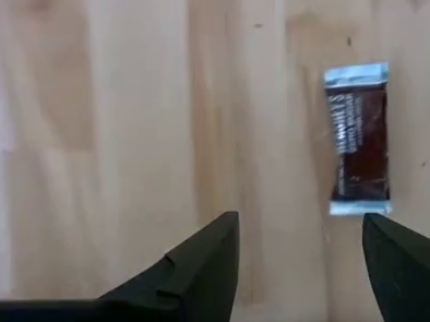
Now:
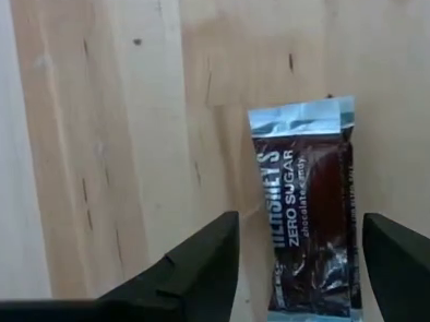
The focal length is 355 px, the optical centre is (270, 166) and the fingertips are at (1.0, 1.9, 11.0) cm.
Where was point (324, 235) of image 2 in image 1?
[371, 146]
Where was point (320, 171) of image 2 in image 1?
[367, 108]
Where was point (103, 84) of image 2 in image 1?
[235, 50]
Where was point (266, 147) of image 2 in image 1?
[334, 93]
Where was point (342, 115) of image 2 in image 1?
[380, 74]
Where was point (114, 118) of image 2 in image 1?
[241, 72]
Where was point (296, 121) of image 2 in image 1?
[352, 77]
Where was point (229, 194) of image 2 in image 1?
[308, 121]
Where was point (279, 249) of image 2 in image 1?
[343, 153]
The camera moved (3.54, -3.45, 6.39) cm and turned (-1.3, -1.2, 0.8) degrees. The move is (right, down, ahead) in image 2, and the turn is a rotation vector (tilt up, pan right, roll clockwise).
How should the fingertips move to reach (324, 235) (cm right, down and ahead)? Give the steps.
In image 1: (371, 146)
Lens distortion: small
With the camera's turn undone = (371, 146) rotated by (1.3, 1.2, -0.8) degrees = (379, 136)
Parallax in y = 136 - 235 = -99 px
Pixels from centre = 136 - 166 = -30 px
Depth = (focal length × move down - pixels from centre × move ahead) / parallax = (355 × (-3.45) - (-30) × 6.39) / (-99) = (-1224.75 - (-191.7)) / (-99) = -1033.05 / (-99) = 10.4 cm
Right of the camera = (x - centre x) × depth / focal length = (324 - 270) × 10.4 / 355 = 1.6 cm
Down from the camera = (y - centre y) × depth / focal length = (235 - 166) × 10.4 / 355 = 2.0 cm
Offset = (right, down, depth) - fingertips = (1.6, 2.0, 10.4) - (1.0, 1.9, 11.0) = (0.6, 0.1, -0.6) cm
Would closing now pinch that exact spot? yes
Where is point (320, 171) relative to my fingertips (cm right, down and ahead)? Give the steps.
In image 1: (367, 108)
Lens distortion: small
With the camera's turn undone = (367, 108) rotated by (1.3, 1.2, -0.8) degrees = (375, 98)
Parallax in y = 98 - 171 = -73 px
Pixels from centre = 98 - 166 = -68 px
Depth = (focal length × move down - pixels from centre × move ahead) / parallax = (355 × (-3.45) - (-68) × 6.39) / (-73) = (-1224.75 - (-434.52)) / (-73) = -790.23 / (-73) = 10.8 cm
Right of the camera = (x - centre x) × depth / focal length = (320 - 270) × 10.8 / 355 = 1.5 cm
Down from the camera = (y - centre y) × depth / focal length = (171 - 166) × 10.8 / 355 = 0.2 cm
Offset = (right, down, depth) - fingertips = (1.5, 0.2, 10.8) - (1.0, 1.9, 11.0) = (0.5, -1.7, -0.2) cm
Would closing now pinch that exact spot? maybe
